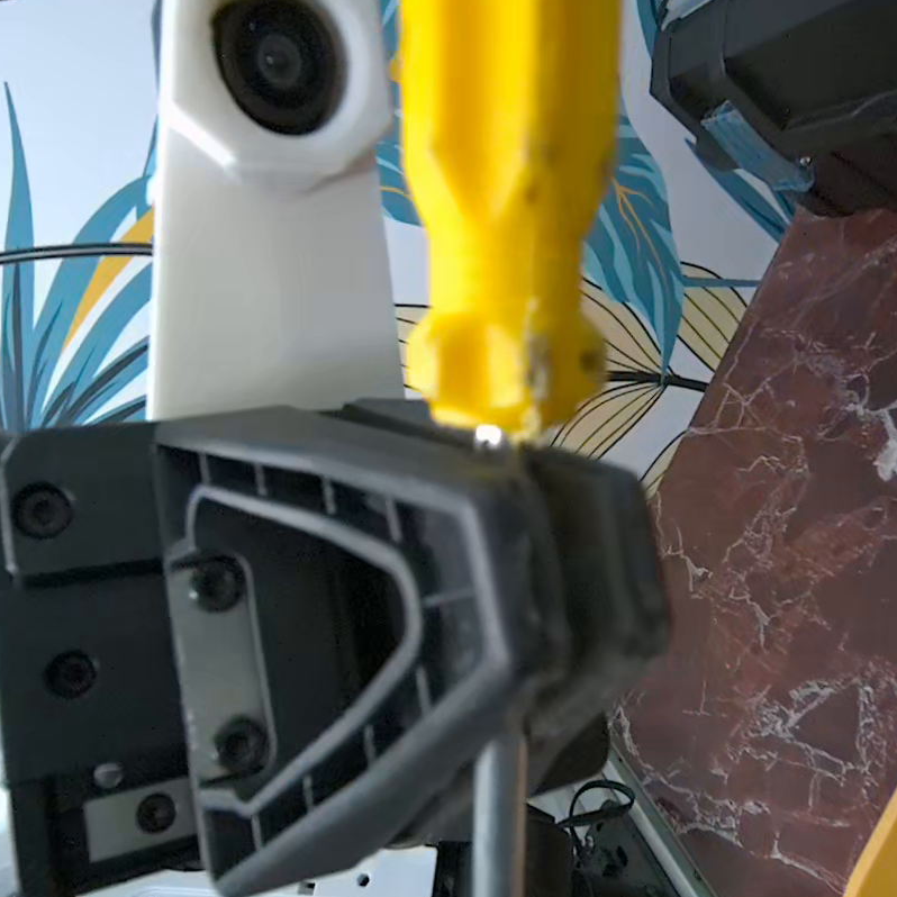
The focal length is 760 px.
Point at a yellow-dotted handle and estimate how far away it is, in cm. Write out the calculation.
Position in the image: (473, 111)
Edges: (404, 148), (613, 148)
Apparent size = 613 − 404 = 209 px
True size ≈ 1.8 cm
Depth = focal length × true size ÷ apparent size = 760 × 1.8 ÷ 209 = 6.5 cm
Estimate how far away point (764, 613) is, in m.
0.481
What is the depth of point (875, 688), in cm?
39.0
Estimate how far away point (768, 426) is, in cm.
54.7
